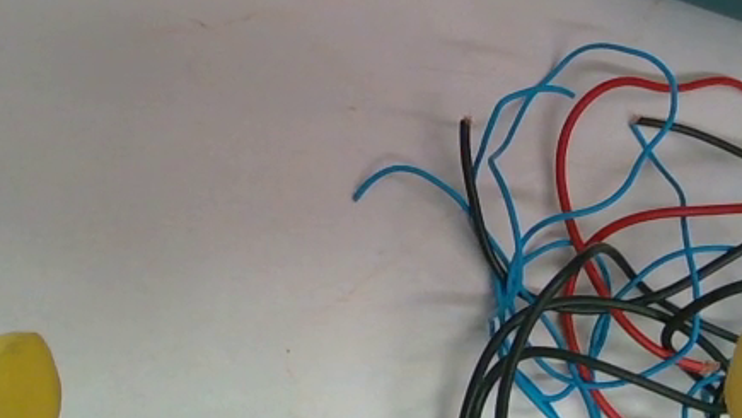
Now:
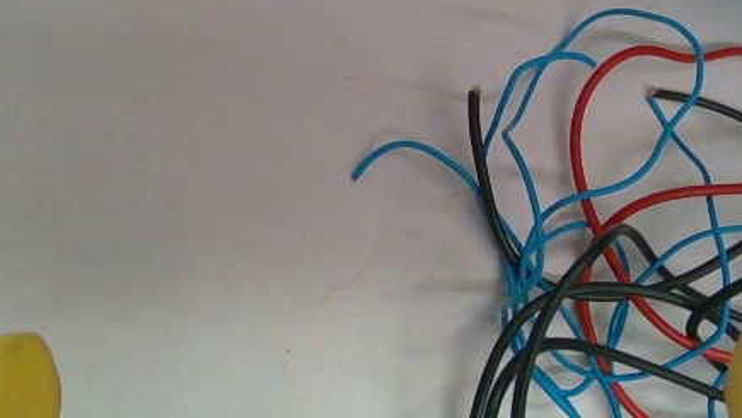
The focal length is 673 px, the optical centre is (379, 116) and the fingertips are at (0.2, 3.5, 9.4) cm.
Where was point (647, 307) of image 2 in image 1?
[625, 320]
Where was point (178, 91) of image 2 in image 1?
[195, 119]
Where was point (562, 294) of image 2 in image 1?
[542, 306]
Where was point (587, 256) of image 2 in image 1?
[566, 272]
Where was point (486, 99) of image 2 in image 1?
[477, 128]
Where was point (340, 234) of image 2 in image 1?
[341, 250]
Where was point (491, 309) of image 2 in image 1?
[480, 320]
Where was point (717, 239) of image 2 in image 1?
[688, 258]
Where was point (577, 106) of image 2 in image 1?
[562, 133]
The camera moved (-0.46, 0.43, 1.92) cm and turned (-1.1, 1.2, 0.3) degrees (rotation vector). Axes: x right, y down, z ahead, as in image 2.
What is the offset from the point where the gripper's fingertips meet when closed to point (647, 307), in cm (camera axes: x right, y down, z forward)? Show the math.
Same point in image 1: (625, 320)
Lens distortion: small
Without the rotation = (625, 320) rotated by (1.1, -1.2, -0.3) degrees = (609, 303)
Shift in x = 609 - 647 = -38 px
Pixels from centre = 609 - 379 = 230 px
Depth = (focal length * move right - pixels from centre * move ahead) / shift = (673 * (-0.46) - 230 * 1.92) / (-38) = (-309.58 - 441.6) / (-38) = -751.18 / (-38) = 19.8 cm
Right of the camera = (x - centre x) * depth / focal length = (647 - 379) * 19.8 / 673 = 7.9 cm
Down from the camera = (y - centre y) * depth / focal length = (307 - 116) * 19.8 / 673 = 5.6 cm
From the fingertips = (right, down, depth) - fingertips = (7.9, 5.6, 19.8) - (0.2, 3.5, 9.4) = (7.7, 2.1, 10.4) cm
Is that point where the fingertips would close? no
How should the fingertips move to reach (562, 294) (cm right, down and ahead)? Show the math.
Same point in image 1: (542, 306)
Lens distortion: small
Without the rotation = (542, 306) rotated by (1.1, -1.2, -0.3) degrees = (527, 290)
Shift in x = 527 - 562 = -35 px
Pixels from centre = 527 - 379 = 148 px
Depth = (focal length * move right - pixels from centre * move ahead) / shift = (673 * (-0.46) - 148 * 1.92) / (-35) = (-309.58 - 284.16) / (-35) = -593.74 / (-35) = 17.0 cm
Right of the camera = (x - centre x) * depth / focal length = (562 - 379) * 17.0 / 673 = 4.6 cm
Down from the camera = (y - centre y) * depth / focal length = (294 - 116) * 17.0 / 673 = 4.5 cm
From the fingertips = (right, down, depth) - fingertips = (4.6, 4.5, 17.0) - (0.2, 3.5, 9.4) = (4.4, 1.0, 7.6) cm
Is that point where the fingertips would close? no
